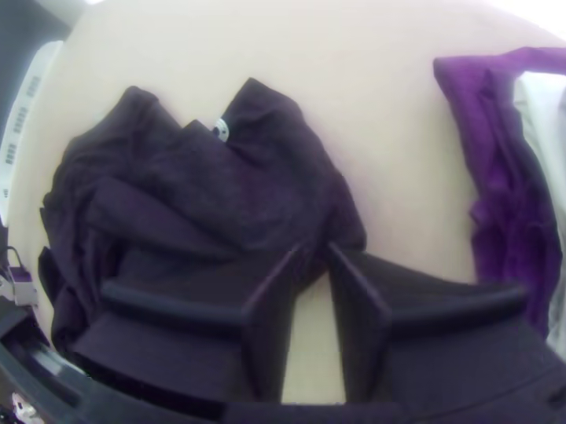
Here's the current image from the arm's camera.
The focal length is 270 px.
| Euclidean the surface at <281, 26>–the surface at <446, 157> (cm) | 21.3 |
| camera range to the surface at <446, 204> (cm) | 18.2 |
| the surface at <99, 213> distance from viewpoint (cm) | 24.0 |
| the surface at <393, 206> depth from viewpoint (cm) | 19.5 |
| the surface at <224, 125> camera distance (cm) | 21.9 |
